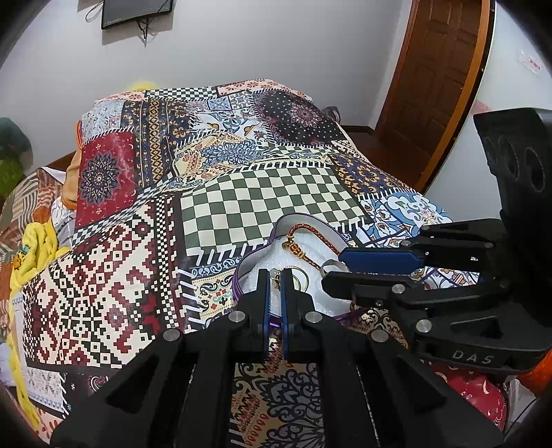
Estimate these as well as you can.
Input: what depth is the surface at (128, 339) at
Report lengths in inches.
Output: 4.5 inches
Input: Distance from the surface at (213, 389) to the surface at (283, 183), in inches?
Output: 8.7 inches
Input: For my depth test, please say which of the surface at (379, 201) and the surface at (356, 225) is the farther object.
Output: the surface at (379, 201)
